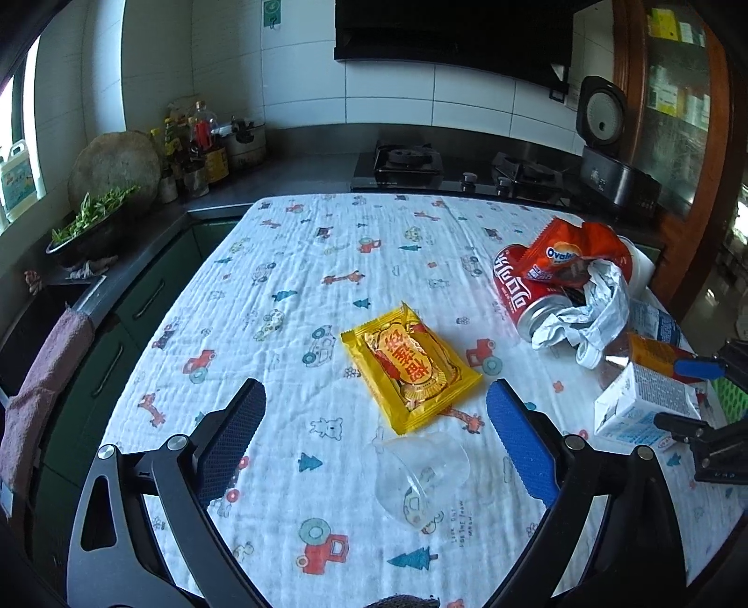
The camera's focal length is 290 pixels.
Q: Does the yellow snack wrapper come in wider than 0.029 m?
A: yep
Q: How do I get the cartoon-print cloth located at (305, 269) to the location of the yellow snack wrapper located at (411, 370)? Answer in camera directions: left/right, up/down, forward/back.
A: 0.123 m right, 0.100 m down and 0.135 m back
